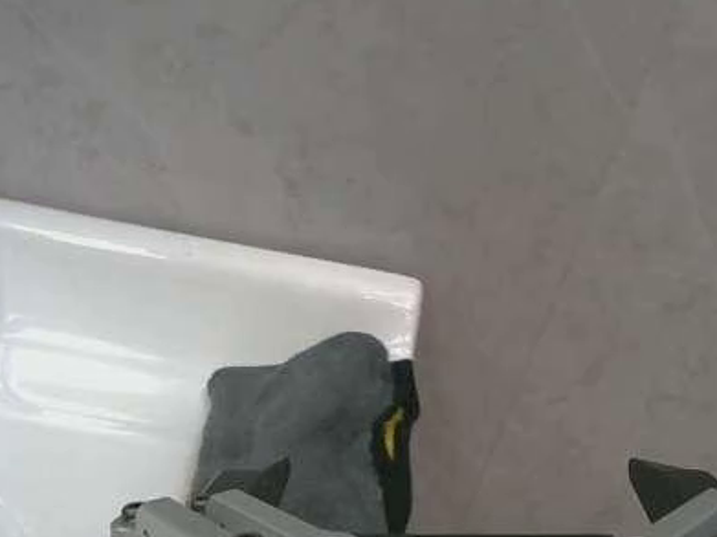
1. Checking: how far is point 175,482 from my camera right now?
14 inches
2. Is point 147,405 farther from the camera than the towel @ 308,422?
yes
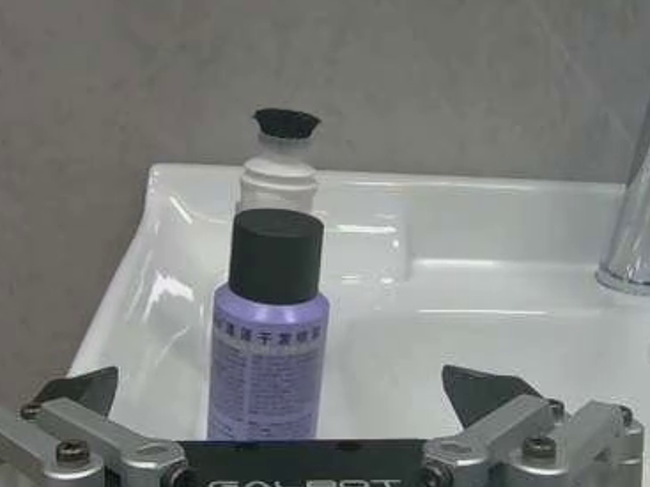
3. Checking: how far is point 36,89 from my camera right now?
20 inches
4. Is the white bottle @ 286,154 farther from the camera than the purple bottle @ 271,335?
yes
